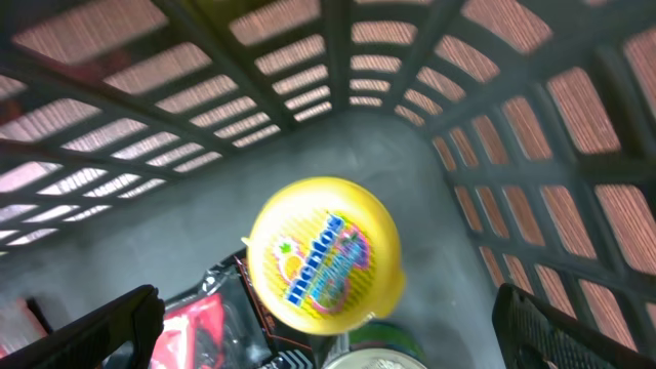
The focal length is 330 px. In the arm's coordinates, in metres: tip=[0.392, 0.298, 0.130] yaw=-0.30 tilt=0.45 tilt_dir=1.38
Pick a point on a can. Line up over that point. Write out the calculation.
Can: pixel (376, 346)
Where the gripper would land: (328, 283)
Offset right in the image ≈ 0.023 m
Offset up in the image ≈ -0.055 m
Image right, in the arm's axes = (cos(yaw), sin(yaw)) = (cos(-0.30), sin(-0.30)) = (0.955, -0.296)
Image up, in the arm's axes = (-sin(yaw), cos(yaw)) = (0.296, 0.955)
Move = offset right × image right + offset up × image up = 0.023 × (0.955, -0.296) + (-0.055) × (0.296, 0.955) = (0.006, -0.059) m
Target = tip + move = (0.392, 0.298) + (0.006, -0.059) = (0.398, 0.239) m
Length of the move = √(0.006² + (-0.059)²) = 0.059 m
Lined up to begin with (within 0.02 m)? 0.059 ≥ 0.02, so no
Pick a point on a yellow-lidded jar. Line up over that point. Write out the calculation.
Yellow-lidded jar: pixel (324, 245)
Where the gripper would land: (328, 283)
Offset right in the image ≈ -0.002 m
Offset up in the image ≈ 0.013 m
Image right, in the arm's axes = (cos(yaw), sin(yaw)) = (cos(-0.30), sin(-0.30)) = (0.955, -0.296)
Image up, in the arm's axes = (-sin(yaw), cos(yaw)) = (0.296, 0.955)
Move = offset right × image right + offset up × image up = -0.002 × (0.955, -0.296) + 0.013 × (0.296, 0.955) = (0.002, 0.013) m
Target = tip + move = (0.392, 0.298) + (0.002, 0.013) = (0.394, 0.311) m
Length of the move = √(0.002² + 0.013²) = 0.013 m
Lined up to begin with (within 0.02 m)? 0.013 < 0.02, so yes
